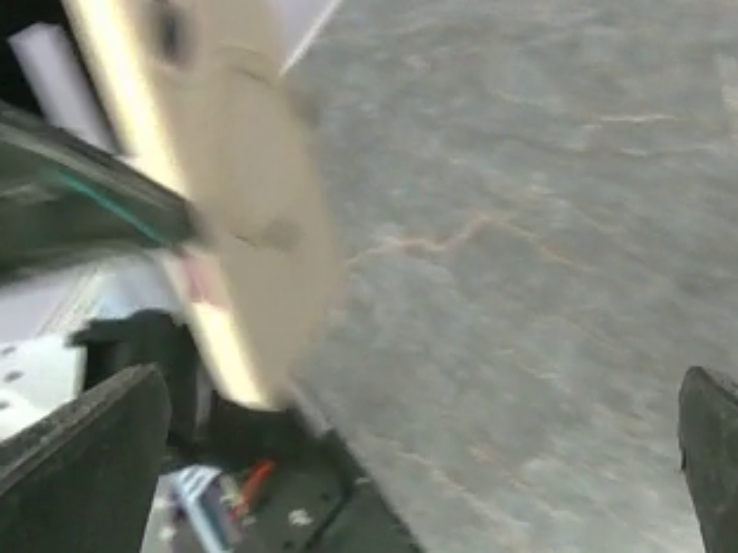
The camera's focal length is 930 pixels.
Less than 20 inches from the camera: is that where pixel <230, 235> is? Yep
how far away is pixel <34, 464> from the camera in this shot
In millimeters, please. The range from the camera to pixel <34, 464> is 105 millimeters.
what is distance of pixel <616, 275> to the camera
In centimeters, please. Measured from the camera, pixel <616, 275> is 51.7 centimeters away.
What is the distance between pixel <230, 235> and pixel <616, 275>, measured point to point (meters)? The estimated distance from pixel <616, 275> to pixel <230, 235> is 0.313 meters.
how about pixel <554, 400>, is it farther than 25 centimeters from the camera Yep
